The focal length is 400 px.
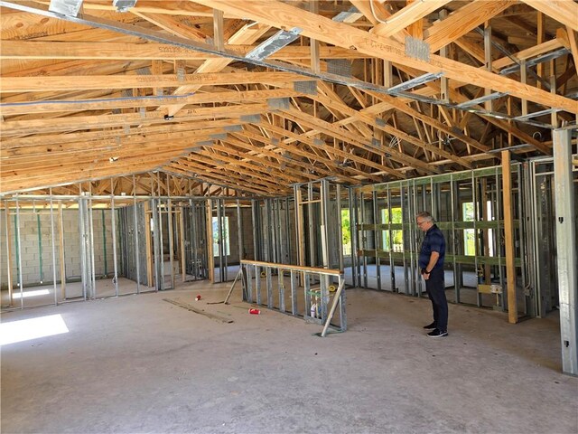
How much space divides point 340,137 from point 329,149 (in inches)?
30.5

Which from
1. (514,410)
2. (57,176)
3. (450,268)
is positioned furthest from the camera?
(450,268)

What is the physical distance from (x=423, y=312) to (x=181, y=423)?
4.78 meters

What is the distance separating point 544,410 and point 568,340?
105cm

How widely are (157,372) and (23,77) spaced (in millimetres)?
3224

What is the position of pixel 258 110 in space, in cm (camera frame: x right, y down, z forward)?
(-42, -147, 554)

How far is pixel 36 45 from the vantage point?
7.84ft

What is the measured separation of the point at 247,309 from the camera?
7.58 meters

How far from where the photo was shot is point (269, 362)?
15.3 feet

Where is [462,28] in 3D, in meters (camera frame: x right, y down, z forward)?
(1.26, -1.36, 2.90)

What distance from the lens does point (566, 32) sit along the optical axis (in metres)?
3.54

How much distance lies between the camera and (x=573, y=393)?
11.8 feet

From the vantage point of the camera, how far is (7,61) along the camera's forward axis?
2881mm

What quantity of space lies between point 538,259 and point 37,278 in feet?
42.3

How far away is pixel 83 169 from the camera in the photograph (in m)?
7.71

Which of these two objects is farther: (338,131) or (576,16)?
(338,131)

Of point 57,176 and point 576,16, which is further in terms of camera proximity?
point 57,176

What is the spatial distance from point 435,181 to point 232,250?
989 centimetres

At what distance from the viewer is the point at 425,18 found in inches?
154

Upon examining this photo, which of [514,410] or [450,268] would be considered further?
[450,268]

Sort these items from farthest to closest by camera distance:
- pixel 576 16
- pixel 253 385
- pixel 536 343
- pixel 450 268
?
pixel 450 268 > pixel 536 343 > pixel 253 385 > pixel 576 16

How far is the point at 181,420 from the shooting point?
11.0 ft

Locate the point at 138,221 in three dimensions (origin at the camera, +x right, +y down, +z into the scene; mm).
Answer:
(-4222, 139, 11266)
